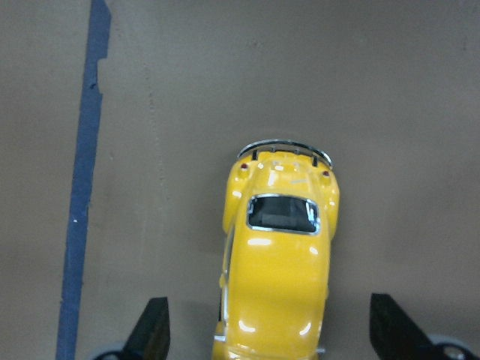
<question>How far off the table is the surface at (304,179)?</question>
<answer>It's 2.6 centimetres up.</answer>
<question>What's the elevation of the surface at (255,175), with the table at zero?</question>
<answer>Its height is 2.4 centimetres.</answer>
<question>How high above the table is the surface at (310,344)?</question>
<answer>Its height is 4.1 centimetres.</answer>
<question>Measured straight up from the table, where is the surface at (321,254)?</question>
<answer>It's 3.9 centimetres up.</answer>
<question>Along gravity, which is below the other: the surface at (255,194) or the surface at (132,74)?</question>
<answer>The surface at (132,74) is lower.</answer>
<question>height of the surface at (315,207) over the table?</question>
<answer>Its height is 3.3 centimetres.</answer>
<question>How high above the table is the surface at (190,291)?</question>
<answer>Its height is 0.0 centimetres.</answer>
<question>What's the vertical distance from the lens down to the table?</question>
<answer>The camera is at 16.2 centimetres.</answer>
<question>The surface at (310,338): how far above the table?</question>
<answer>Its height is 4.2 centimetres.</answer>
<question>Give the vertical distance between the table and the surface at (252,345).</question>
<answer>Its height is 4.3 centimetres.</answer>
